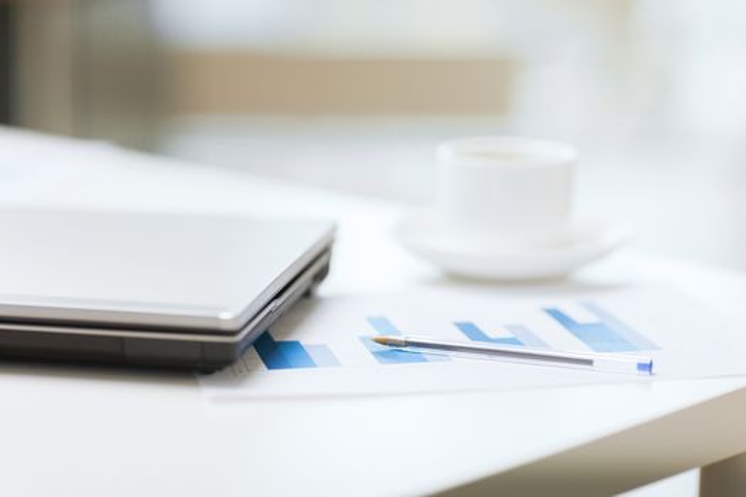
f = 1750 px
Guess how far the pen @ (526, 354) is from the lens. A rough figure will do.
About 87 cm from the camera.
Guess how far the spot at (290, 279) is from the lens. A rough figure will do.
About 93 cm from the camera.
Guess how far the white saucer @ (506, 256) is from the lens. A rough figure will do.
About 104 cm from the camera.
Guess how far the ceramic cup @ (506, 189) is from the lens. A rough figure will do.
About 107 cm from the camera.
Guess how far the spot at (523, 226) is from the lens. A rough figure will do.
About 107 cm from the camera.
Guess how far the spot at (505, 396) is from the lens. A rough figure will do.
About 83 cm from the camera.
